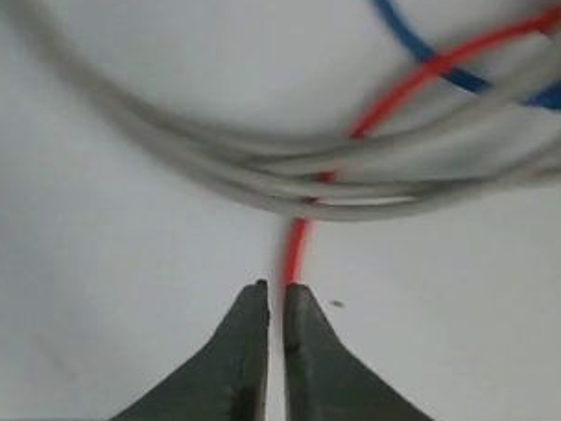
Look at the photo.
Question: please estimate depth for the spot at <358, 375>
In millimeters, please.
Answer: 97 mm

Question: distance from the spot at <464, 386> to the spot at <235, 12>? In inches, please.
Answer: 7.3 in

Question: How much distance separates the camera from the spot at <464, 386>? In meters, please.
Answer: 0.313 m

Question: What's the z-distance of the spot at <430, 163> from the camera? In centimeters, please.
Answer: 28.1 cm

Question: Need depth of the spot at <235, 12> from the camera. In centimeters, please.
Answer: 26.2 cm

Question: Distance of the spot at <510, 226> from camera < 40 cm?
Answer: yes

